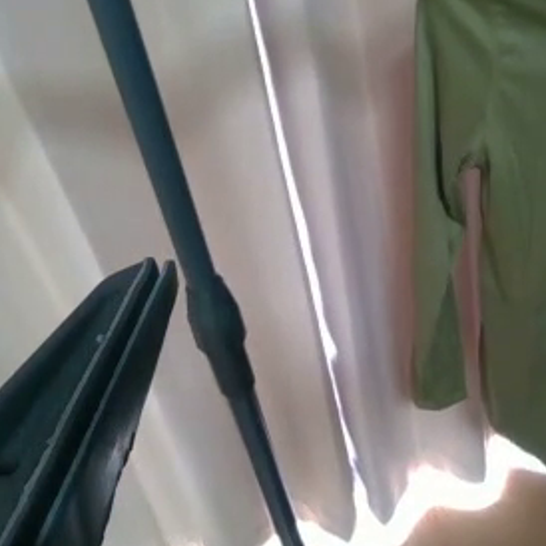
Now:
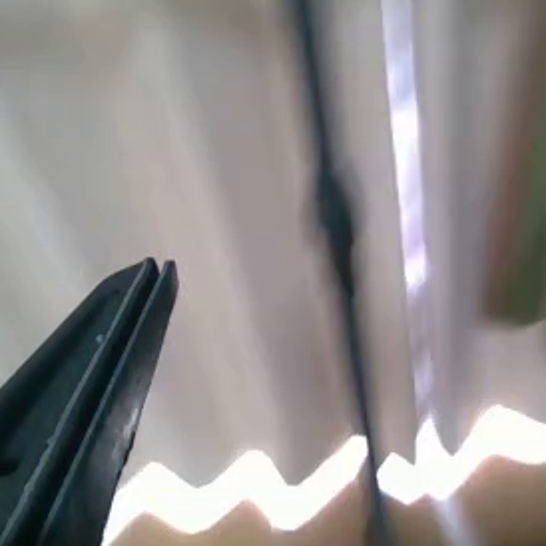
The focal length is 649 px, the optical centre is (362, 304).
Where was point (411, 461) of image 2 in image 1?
[346, 535]
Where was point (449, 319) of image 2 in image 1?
[366, 389]
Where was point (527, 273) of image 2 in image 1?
[431, 341]
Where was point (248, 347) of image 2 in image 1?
[166, 442]
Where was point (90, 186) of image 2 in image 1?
out of view
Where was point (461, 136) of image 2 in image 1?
[352, 217]
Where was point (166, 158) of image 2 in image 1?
[59, 267]
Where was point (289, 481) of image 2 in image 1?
out of view
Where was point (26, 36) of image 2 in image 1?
out of view
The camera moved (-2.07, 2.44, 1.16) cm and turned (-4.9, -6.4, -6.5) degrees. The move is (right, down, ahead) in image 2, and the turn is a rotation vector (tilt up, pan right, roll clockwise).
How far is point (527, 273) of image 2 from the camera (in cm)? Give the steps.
In image 1: (431, 341)
Lens distortion: small
Corrected for the turn = (431, 341) rotated by (4.9, 6.4, 6.5) degrees = (504, 298)
Parallax in y = 298 - 273 = 25 px
Pixels from centre = 298 - 304 = -6 px
Depth = (focal length * move down - pixels from centre * move ahead) / parallax = (649 * 2.44 - (-6) * 1.16) / 25 = (1583.56 - (-6.96)) / 25 = 1590.52 / 25 = 63.6 cm
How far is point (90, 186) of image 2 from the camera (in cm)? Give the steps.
In image 1: out of view, so can't triangulate
Depth ≈ 63.9 cm
